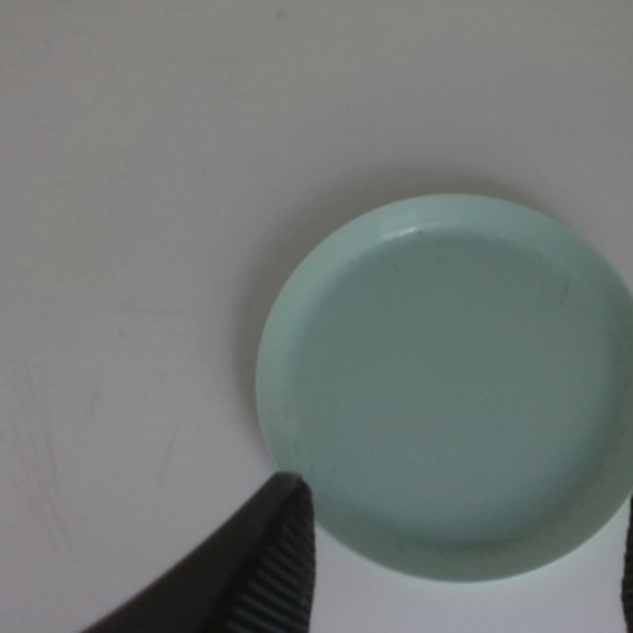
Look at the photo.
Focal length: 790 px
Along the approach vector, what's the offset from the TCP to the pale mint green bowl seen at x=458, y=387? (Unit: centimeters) The pale mint green bowl seen at x=458, y=387: 24.0 centimeters.
